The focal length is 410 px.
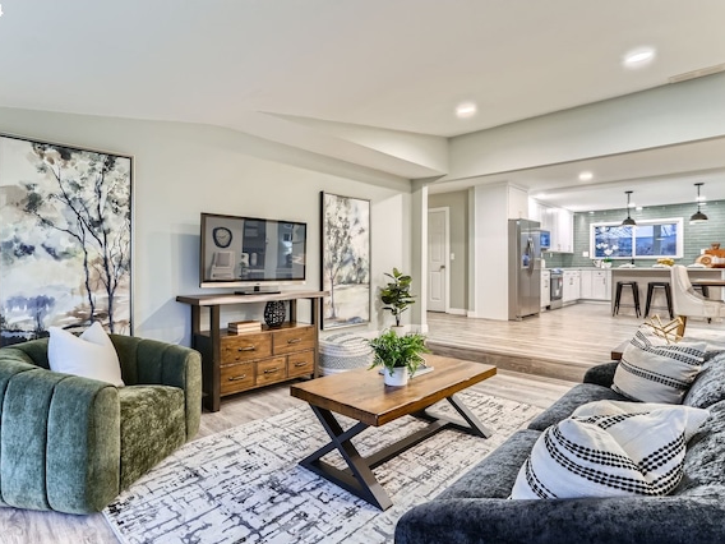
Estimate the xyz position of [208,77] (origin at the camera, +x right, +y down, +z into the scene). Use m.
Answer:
(-0.98, -1.24, 2.62)

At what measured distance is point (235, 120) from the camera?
11.6 ft

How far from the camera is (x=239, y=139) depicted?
3.88 metres

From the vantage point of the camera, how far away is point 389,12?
2.17 metres

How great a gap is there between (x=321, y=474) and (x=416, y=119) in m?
3.46

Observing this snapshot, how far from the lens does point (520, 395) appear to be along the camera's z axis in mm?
3608

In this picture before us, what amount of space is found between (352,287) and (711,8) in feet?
12.5

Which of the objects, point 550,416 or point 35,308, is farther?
point 35,308

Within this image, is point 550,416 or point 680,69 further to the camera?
point 680,69

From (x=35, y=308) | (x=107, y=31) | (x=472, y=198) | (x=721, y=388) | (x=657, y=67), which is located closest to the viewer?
(x=721, y=388)

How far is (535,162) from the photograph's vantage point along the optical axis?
15.5 feet

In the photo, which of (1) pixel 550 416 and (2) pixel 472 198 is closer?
(1) pixel 550 416

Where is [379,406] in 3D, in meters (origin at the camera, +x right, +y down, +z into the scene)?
(0.08, 0.66, 2.01)

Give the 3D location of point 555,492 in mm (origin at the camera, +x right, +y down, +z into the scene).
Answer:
(432, 493, 933)

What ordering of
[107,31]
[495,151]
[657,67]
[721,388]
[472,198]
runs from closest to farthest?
[721,388]
[107,31]
[657,67]
[495,151]
[472,198]

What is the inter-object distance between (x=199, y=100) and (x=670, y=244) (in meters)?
10.7

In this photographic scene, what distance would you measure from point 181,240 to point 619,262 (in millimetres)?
10465

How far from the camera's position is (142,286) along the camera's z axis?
10.7 feet

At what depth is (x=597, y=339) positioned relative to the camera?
5365 mm

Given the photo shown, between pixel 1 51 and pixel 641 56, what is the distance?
4.11 m

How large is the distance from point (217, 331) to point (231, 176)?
1.49 metres

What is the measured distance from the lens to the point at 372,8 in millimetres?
2109

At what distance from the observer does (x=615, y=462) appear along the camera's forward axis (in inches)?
36.3
